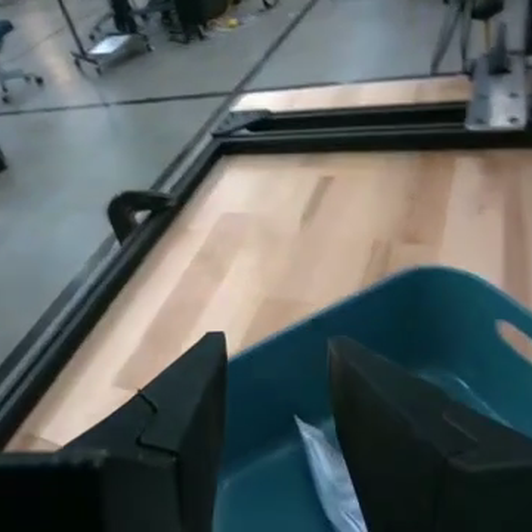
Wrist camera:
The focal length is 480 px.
In the image, is the teal tray near (451, 316) down or up with respect to the silver tube near (331, 472)?
Answer: up
On the image's horizontal axis, does the teal tray near (451, 316) fall left or right of the silver tube near (331, 472)?
Answer: right
